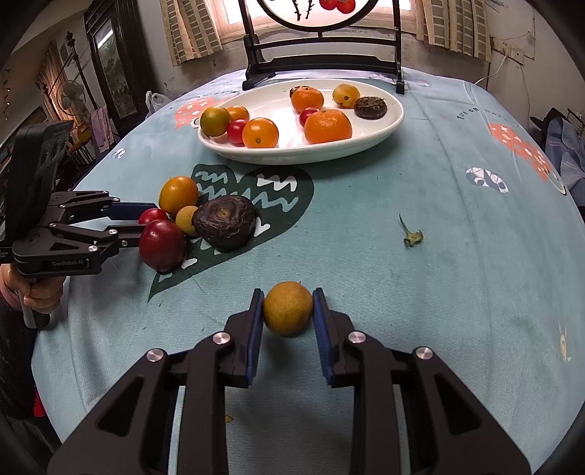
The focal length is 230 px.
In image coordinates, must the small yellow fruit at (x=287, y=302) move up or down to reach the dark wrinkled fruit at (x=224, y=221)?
up
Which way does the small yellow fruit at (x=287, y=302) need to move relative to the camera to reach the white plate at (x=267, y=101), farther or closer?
farther
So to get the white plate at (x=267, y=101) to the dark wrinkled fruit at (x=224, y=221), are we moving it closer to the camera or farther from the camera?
closer
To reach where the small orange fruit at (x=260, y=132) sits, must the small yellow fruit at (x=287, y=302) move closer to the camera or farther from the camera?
farther
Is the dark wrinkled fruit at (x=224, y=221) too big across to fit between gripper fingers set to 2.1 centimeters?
Yep.
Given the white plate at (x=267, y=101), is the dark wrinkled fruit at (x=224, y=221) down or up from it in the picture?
down
